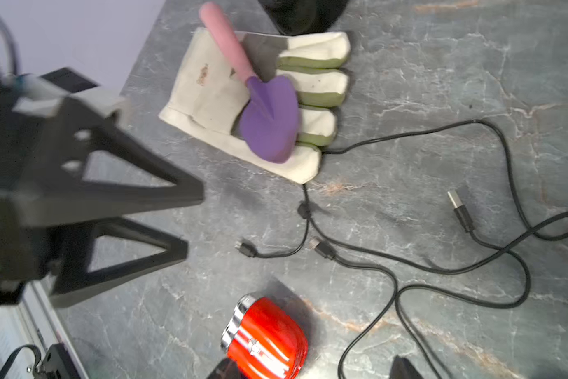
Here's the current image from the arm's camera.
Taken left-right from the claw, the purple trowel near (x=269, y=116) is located 4.5 cm left.
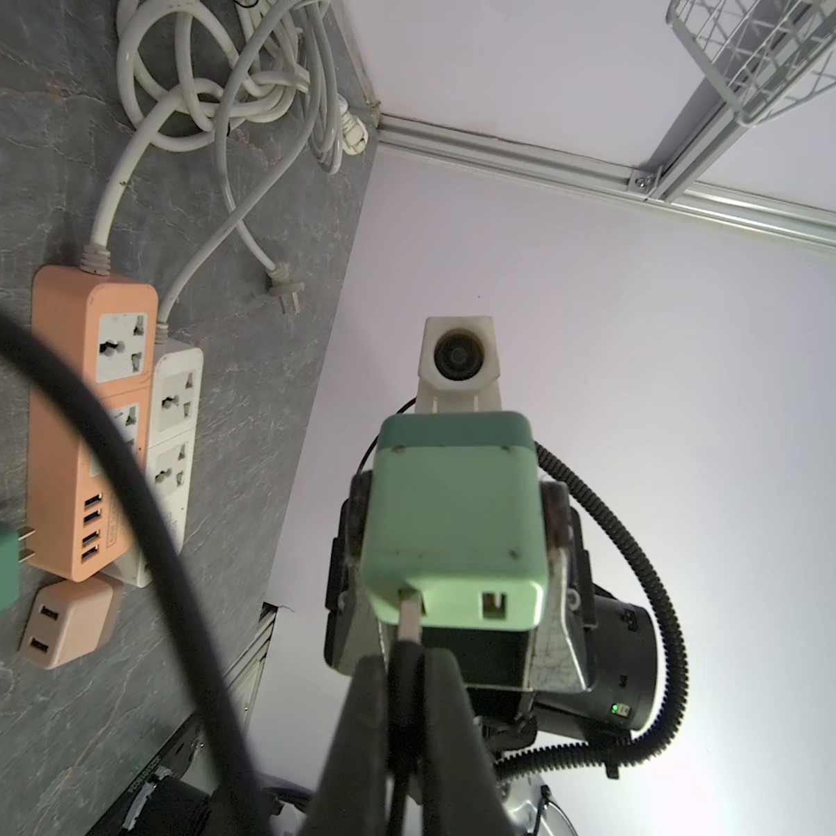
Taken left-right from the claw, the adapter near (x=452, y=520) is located 1.2 cm right.
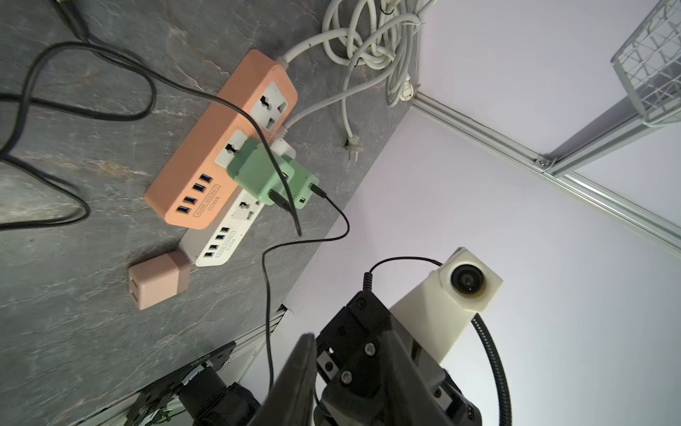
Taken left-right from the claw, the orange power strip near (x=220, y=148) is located 10.4 cm left.
